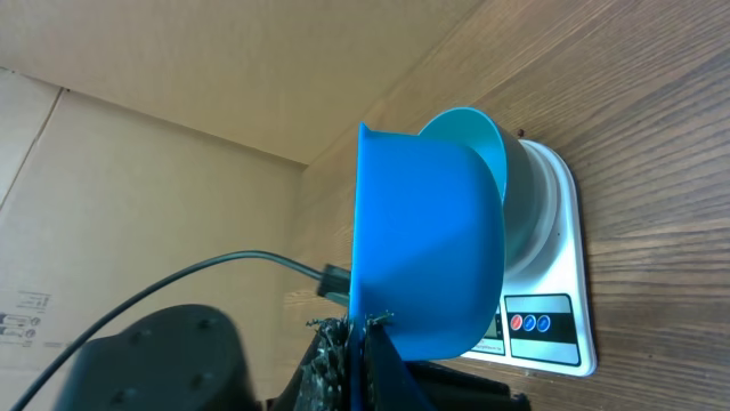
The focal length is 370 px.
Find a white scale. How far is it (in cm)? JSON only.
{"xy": [538, 337], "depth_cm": 31.6}
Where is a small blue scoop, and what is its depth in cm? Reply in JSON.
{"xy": [429, 217], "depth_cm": 10.3}
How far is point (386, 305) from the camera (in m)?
0.098
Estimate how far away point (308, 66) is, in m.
0.684
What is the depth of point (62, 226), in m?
0.788
